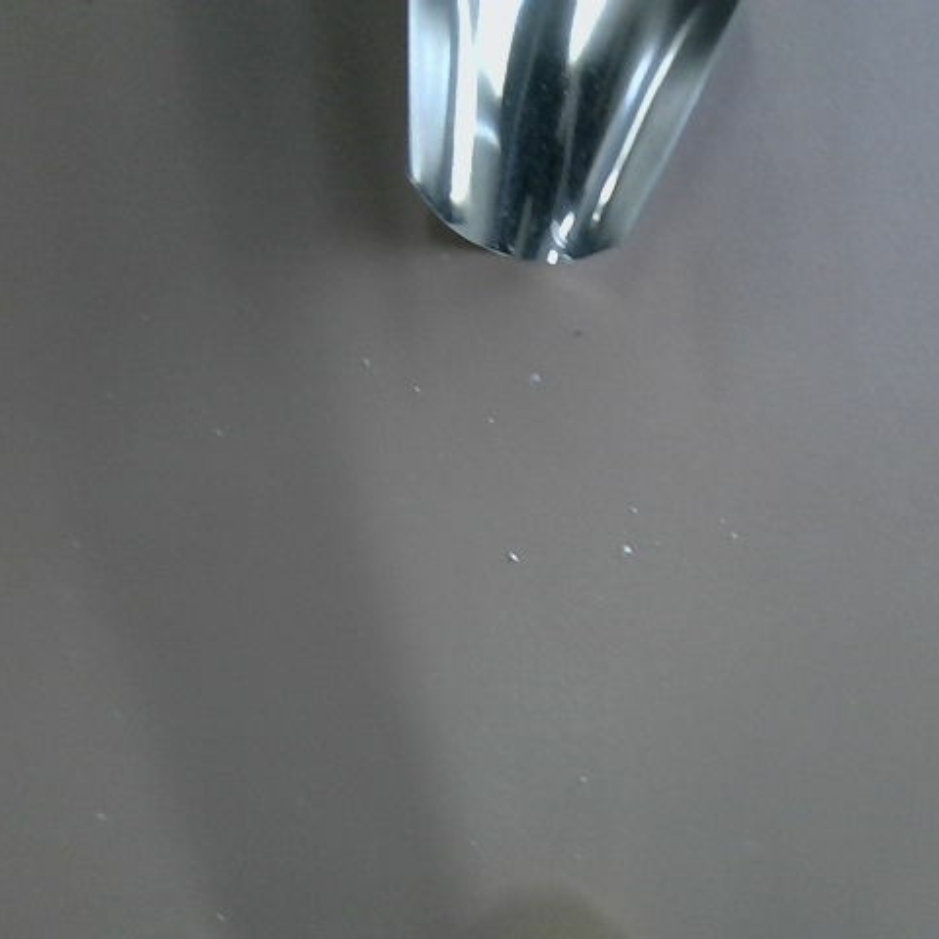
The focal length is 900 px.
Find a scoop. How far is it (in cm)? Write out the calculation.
Pixel: (550, 106)
Opposite edges: (409, 132), (679, 132)
Apparent size = 679 - 409 = 270 px
Physical size ≈ 8.6 cm
Depth = focal length · physical size / apparent size = 900 · 8.6 / 270 = 28.7 cm
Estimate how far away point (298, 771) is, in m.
0.322
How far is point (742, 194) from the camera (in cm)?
29.9
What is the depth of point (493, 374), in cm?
30.3
